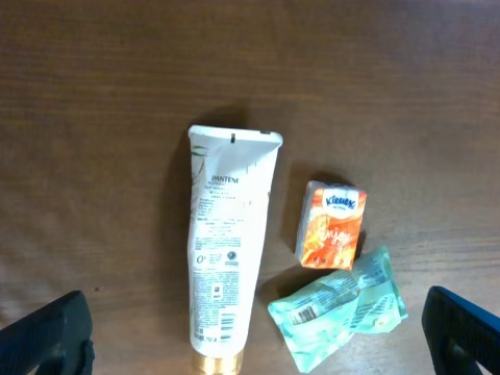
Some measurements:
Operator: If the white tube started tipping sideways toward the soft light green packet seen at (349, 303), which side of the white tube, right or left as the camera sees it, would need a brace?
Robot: right
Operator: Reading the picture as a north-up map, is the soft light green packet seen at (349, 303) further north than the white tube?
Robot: no
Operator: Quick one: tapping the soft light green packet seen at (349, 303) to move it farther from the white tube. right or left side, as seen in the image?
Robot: left
